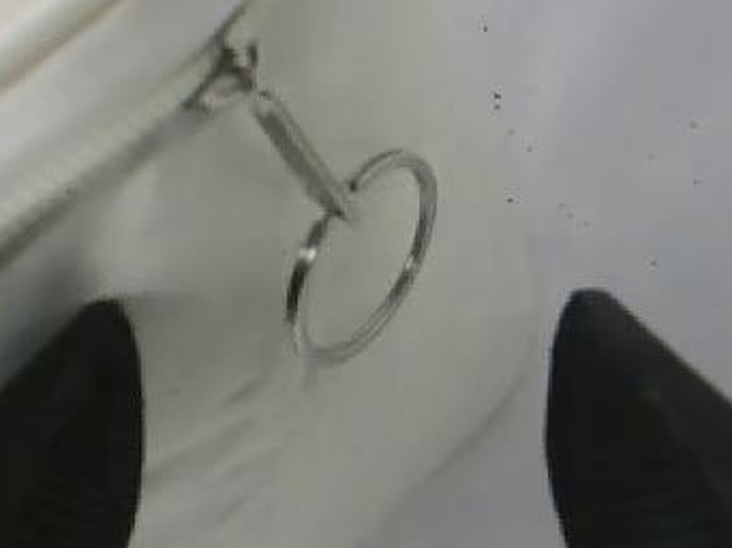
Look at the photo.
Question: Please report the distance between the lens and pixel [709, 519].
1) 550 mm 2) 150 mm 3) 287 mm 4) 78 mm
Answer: 4

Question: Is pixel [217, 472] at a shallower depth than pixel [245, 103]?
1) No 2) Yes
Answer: 1

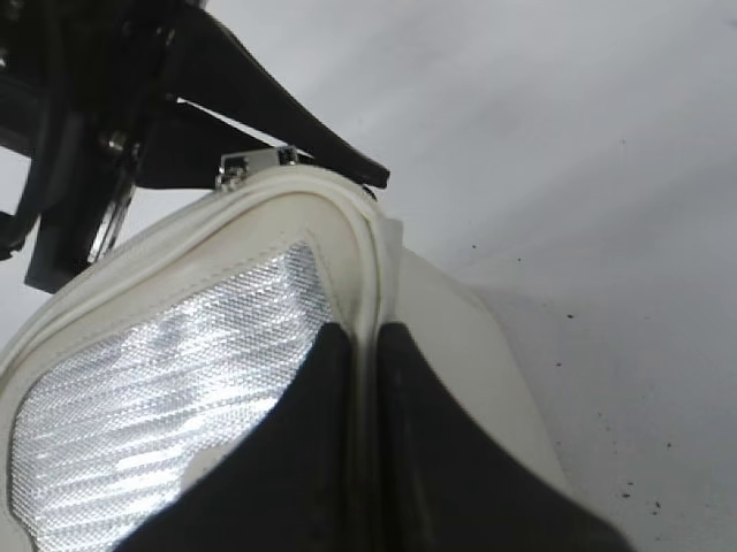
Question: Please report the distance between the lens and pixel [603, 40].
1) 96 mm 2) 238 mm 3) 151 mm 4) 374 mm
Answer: 2

